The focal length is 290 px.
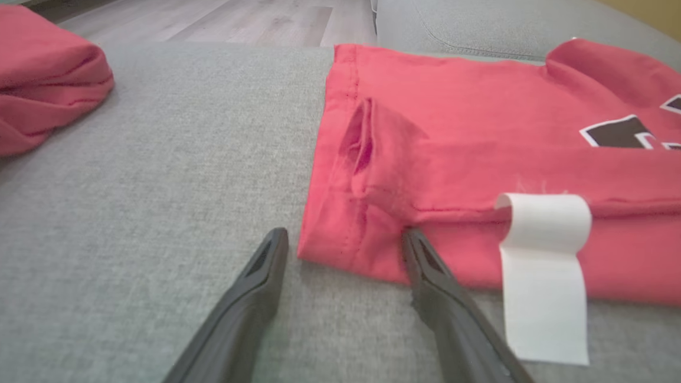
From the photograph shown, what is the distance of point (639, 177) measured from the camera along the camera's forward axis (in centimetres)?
11.1

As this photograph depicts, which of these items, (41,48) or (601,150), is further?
(41,48)

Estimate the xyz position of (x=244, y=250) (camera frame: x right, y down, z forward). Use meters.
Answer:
(-0.034, 0.021, 0.103)

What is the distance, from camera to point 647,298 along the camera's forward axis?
87mm

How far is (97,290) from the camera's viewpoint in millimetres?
92

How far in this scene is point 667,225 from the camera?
3.91 inches

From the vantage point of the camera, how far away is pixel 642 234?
3.82 inches

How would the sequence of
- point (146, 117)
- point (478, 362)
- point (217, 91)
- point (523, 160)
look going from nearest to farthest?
point (478, 362) < point (523, 160) < point (146, 117) < point (217, 91)

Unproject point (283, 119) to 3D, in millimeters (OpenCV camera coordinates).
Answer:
(-32, -40, 166)

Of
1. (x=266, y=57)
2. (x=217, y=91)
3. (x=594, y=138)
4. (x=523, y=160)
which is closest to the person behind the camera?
(x=523, y=160)

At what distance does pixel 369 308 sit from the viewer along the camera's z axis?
0.089 metres

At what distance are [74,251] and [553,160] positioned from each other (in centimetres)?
19.2

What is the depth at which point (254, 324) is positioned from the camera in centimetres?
7.0

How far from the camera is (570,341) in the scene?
80 mm

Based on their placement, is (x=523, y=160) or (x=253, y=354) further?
(x=523, y=160)

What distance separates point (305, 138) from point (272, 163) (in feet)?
0.081

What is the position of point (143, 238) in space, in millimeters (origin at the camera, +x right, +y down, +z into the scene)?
(-73, 18, 106)

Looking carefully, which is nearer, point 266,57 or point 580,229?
point 580,229

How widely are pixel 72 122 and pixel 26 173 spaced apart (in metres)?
0.047

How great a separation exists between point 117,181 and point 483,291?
156mm

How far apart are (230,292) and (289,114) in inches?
4.70

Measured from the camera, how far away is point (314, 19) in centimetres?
174.1

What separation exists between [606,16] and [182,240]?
83.6 centimetres
